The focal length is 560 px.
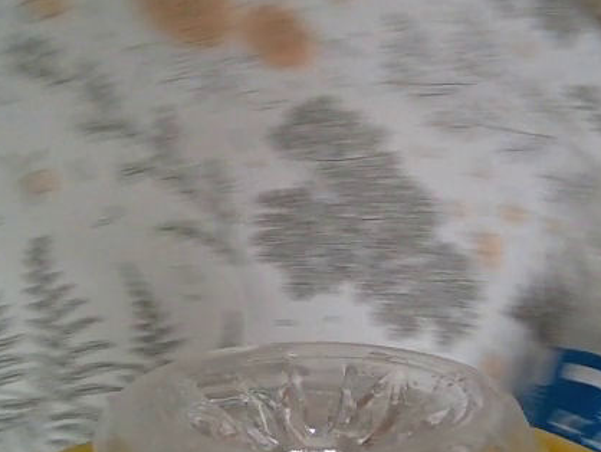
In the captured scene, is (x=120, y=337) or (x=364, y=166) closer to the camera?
(x=120, y=337)

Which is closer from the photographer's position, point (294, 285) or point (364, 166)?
point (294, 285)

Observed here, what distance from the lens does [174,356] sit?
0.199 metres

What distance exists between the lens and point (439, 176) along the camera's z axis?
27.3 centimetres

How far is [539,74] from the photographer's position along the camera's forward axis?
32.2 cm

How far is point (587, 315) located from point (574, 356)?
26mm

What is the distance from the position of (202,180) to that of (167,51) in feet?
0.171

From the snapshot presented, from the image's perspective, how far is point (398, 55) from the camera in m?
0.275

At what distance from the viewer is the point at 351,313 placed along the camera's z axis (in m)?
0.236

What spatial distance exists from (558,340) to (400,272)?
0.279ft

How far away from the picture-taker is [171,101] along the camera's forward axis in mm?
218

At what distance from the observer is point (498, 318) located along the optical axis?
273 millimetres

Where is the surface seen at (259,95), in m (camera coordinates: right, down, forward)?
(-0.017, -0.054, 0.236)

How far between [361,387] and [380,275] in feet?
0.468

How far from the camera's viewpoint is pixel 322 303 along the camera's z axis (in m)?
0.231

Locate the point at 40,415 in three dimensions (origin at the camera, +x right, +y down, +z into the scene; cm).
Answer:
(-8.4, 6.1, 17.6)

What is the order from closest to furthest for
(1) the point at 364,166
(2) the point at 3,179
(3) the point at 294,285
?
(2) the point at 3,179 < (3) the point at 294,285 < (1) the point at 364,166

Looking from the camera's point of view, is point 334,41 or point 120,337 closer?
point 120,337

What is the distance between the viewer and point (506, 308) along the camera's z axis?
10.90 inches

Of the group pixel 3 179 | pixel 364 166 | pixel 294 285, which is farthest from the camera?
pixel 364 166

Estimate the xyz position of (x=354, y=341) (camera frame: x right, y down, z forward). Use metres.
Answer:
(0.023, 0.049, 0.234)

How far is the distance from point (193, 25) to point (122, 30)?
0.094 ft
